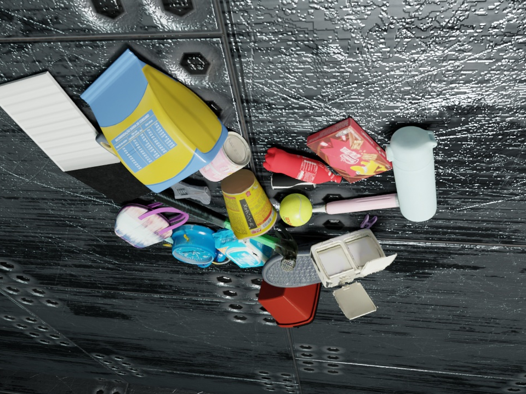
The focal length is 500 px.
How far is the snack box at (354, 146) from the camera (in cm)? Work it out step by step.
Edges: (307, 137), (391, 168)
Real size across the view ≈ 15.4 cm
Size in the image = sqrt((391 - 307)^2 + (168 - 137)^2) = 90 px
Depth = focal length * real size / size in the image = 500 * 15.4 / 90 = 85.6 cm
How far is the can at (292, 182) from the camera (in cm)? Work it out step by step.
Edges: (271, 186), (315, 184)
Real size across the view ≈ 8.3 cm
Size in the image = sqrt((315 - 271)^2 + (186 - 184)^2) = 44 px
Depth = focal length * real size / size in the image = 500 * 8.3 / 44 = 94.3 cm
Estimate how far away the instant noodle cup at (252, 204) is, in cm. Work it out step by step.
Edges: (230, 175), (263, 234)
Real size across the view ≈ 13.3 cm
Size in the image = sqrt((263 - 230)^2 + (234 - 175)^2) = 68 px
Depth = focal length * real size / size in the image = 500 * 13.3 / 68 = 97.8 cm
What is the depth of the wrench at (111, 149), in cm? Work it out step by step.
Edges: (96, 136), (208, 163)
Real size across the view ≈ 22.1 cm
Size in the image = sqrt((208 - 96)^2 + (163 - 136)^2) = 115 px
Depth = focal length * real size / size in the image = 500 * 22.1 / 115 = 96.1 cm
